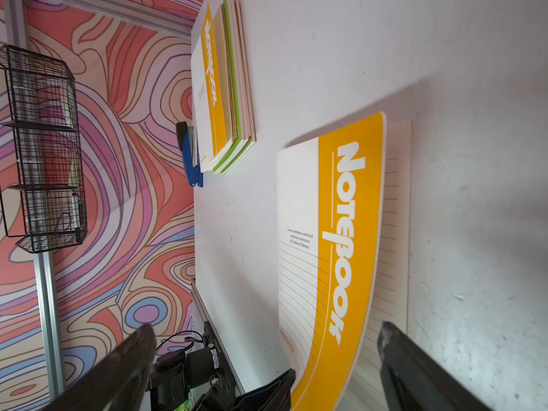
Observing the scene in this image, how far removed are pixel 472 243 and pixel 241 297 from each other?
13.46 inches

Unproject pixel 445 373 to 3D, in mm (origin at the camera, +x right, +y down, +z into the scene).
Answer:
(50, 46, 68)

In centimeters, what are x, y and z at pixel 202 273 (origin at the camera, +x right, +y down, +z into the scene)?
(-20.1, 17.8, 64.2)

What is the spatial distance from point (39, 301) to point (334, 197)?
0.78m

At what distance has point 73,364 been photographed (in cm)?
63.9

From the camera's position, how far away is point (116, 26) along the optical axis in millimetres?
602

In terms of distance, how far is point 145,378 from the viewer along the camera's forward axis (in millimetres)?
86

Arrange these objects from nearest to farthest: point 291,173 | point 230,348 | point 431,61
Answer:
point 431,61 < point 291,173 < point 230,348

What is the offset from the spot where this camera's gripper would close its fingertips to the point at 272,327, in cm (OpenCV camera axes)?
(-0.1, 9.9, 20.7)

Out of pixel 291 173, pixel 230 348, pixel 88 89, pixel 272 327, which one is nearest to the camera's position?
pixel 291 173

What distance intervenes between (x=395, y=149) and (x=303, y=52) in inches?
5.63

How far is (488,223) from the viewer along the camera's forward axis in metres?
0.12

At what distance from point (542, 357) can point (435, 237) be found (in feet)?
0.19

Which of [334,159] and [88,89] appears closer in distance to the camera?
[334,159]

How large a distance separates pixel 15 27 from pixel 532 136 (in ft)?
2.83

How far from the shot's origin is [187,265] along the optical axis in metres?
0.77

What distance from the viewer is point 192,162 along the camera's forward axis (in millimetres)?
583

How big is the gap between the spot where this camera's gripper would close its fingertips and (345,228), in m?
0.10

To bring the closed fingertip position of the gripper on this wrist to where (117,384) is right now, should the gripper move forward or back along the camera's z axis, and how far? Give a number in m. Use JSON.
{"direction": "back", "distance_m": 0.025}

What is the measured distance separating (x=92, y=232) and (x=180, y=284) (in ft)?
0.96

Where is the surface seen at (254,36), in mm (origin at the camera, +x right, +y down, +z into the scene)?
(-28, -223, 325)

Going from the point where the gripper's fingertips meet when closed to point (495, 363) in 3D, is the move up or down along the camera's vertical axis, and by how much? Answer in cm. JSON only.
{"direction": "down", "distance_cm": 2.1}

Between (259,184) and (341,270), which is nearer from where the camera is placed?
(341,270)

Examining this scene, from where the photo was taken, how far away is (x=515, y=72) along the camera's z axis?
4.14 inches

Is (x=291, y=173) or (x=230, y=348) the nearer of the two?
(x=291, y=173)

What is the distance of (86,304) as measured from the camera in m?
0.64

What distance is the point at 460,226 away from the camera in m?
0.12
